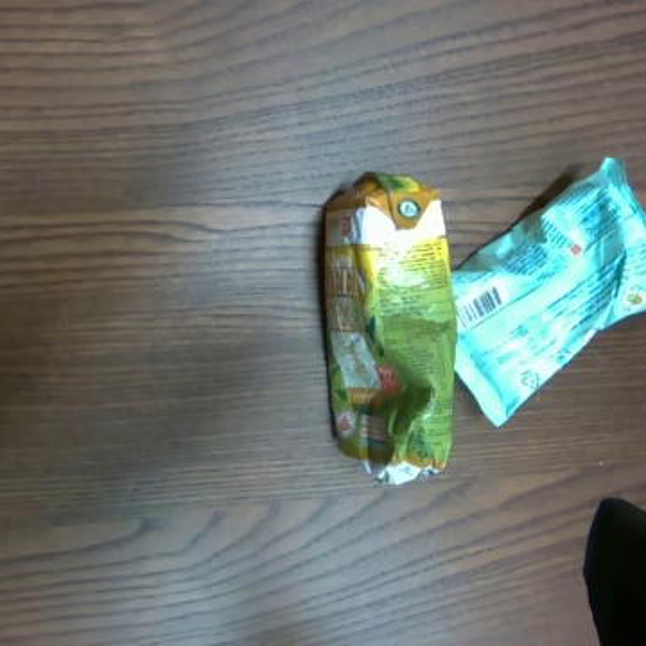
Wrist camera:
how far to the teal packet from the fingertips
26.1 centimeters.
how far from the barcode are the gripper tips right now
23.0 centimeters.
